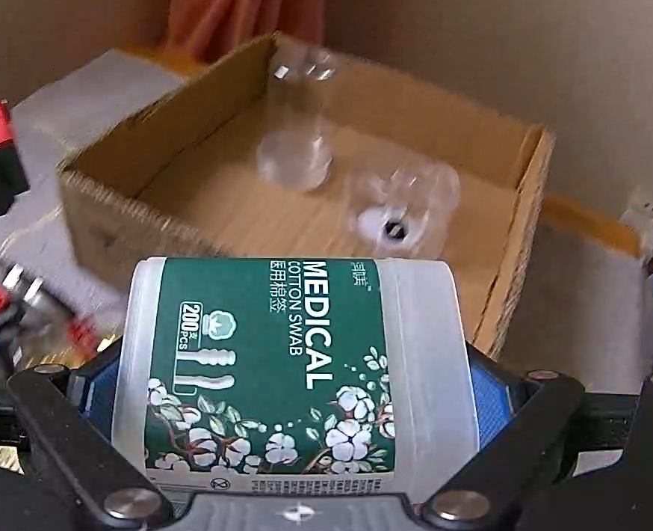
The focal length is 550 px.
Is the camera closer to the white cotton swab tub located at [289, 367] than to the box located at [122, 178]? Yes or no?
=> yes
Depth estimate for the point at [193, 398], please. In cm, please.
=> about 10.8 cm
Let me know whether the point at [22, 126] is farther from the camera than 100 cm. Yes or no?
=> no
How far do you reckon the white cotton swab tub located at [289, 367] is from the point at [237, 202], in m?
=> about 0.279 m
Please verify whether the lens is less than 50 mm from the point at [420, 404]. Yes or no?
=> no
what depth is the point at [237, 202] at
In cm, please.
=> about 37.9 cm
